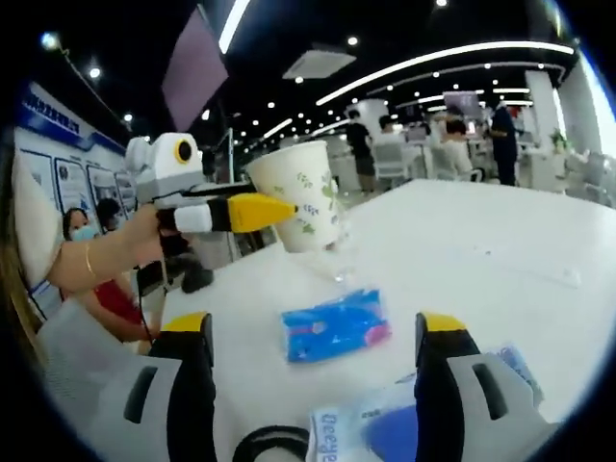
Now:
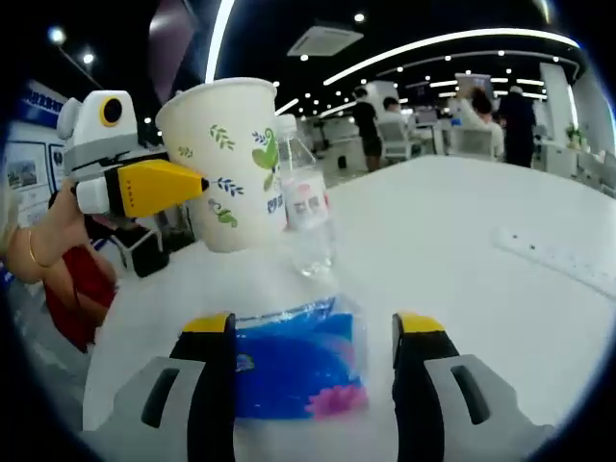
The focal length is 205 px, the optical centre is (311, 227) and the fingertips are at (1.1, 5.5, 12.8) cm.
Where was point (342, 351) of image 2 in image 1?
[375, 309]
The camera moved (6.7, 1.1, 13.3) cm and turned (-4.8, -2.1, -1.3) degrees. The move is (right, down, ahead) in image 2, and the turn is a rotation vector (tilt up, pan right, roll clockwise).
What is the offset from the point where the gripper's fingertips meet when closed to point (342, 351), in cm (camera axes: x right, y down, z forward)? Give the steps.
In image 1: (375, 309)
Lens distortion: noticeable, but triangulation still works here
Without the rotation = (375, 309) rotated by (4.8, 2.1, 1.3) degrees = (380, 292)
Parallax in y = 292 − 351 = -59 px
Pixels from centre = 292 − 227 = 65 px
Depth = (focal length × move down − pixels from centre × move ahead) / parallax = (205 × 1.1 − 65 × 13.3) / (-59) = (225.5 − 864.5) / (-59) = -639 / (-59) = 10.8 cm
Right of the camera ≈ 1.9 cm
Down from the camera ≈ 7.6 cm
Offset = (right, down, depth) − fingertips = (1.9, 7.6, 10.8) − (1.1, 5.5, 12.8) = (0.8, 2.1, -2.0) cm
If I closed now, would that point be between the fingertips? no
